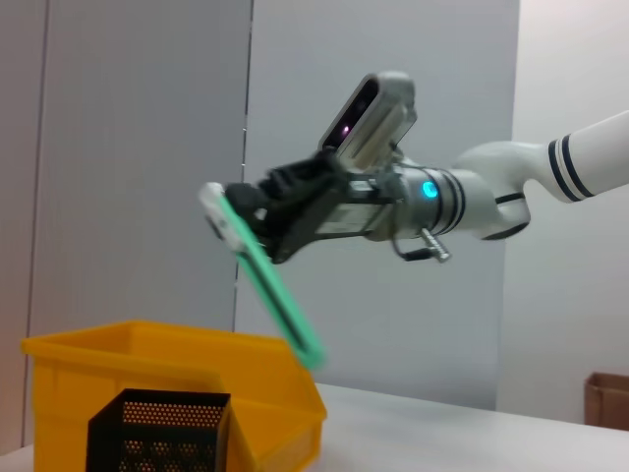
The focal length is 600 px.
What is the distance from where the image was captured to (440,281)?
0.847 metres

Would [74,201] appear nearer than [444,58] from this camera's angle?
Yes

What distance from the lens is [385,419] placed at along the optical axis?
72.0 centimetres

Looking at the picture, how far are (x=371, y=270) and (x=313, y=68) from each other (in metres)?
0.321

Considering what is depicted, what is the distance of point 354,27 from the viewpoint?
2.943 ft

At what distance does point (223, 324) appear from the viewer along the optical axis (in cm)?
91.1

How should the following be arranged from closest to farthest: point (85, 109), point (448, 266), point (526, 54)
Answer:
point (85, 109)
point (448, 266)
point (526, 54)

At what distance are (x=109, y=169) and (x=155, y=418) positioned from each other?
351mm

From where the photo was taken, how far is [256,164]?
936 mm

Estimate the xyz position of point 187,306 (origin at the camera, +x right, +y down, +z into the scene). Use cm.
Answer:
(-16.5, 9.2, 81.8)

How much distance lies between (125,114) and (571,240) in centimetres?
229.4

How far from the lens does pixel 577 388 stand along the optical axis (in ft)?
8.355

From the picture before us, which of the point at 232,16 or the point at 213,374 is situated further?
the point at 232,16

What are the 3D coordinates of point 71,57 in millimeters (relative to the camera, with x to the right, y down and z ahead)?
(-237, -182, 606)

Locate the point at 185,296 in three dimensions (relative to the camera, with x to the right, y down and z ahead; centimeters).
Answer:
(-16.6, 7.8, 81.2)

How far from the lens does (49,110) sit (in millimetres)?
584

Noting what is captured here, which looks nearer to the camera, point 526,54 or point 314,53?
point 314,53

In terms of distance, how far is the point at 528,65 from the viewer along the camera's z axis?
2457 millimetres

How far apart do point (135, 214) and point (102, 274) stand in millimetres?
86

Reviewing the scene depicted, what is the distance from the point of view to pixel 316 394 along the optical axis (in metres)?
0.524

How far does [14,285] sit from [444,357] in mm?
558

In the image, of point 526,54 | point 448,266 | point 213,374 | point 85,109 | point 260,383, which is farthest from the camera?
point 526,54

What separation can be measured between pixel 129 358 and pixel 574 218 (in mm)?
2460
